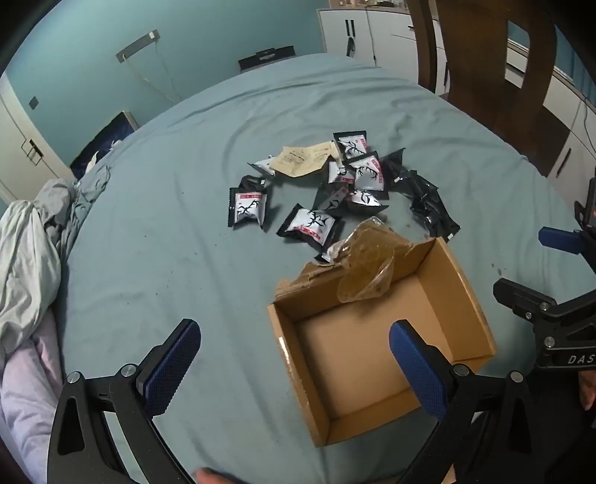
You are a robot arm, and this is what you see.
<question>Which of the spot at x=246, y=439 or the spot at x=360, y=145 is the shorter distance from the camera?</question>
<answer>The spot at x=246, y=439.</answer>
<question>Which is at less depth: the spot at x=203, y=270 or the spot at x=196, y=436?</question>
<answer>The spot at x=196, y=436.</answer>
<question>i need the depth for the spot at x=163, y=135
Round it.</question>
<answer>0.57 meters.</answer>
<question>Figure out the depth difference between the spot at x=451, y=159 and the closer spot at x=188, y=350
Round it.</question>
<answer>0.22 meters.</answer>
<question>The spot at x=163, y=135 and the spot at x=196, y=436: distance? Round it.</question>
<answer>0.77 meters.</answer>
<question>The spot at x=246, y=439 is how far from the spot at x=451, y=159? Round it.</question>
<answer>0.50 meters.</answer>
